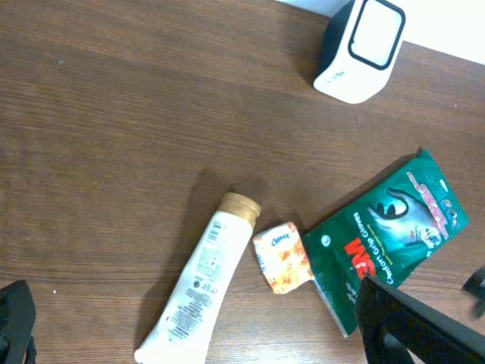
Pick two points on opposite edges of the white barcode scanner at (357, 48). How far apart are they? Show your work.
Physical size: about 10.8 cm
Edges: (323, 37), (394, 61)
Size in the image = sqrt((394 - 323)^2 + (61 - 37)^2) = 75 px
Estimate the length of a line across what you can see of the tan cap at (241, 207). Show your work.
Physical size: about 4.6 cm
Edges: (222, 198), (258, 216)
Size in the image = sqrt((258 - 222)^2 + (216 - 198)^2) = 40 px
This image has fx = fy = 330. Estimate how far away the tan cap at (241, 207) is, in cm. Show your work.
Distance = focal length * physical size / size in the image = 330 * 4.6 / 40 = 37.9 cm
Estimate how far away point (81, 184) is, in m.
0.363
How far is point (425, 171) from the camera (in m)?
0.511
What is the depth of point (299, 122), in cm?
47.0
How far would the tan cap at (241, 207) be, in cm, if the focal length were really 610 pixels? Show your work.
Distance = focal length * physical size / size in the image = 610 * 4.6 / 40 = 70.2 cm
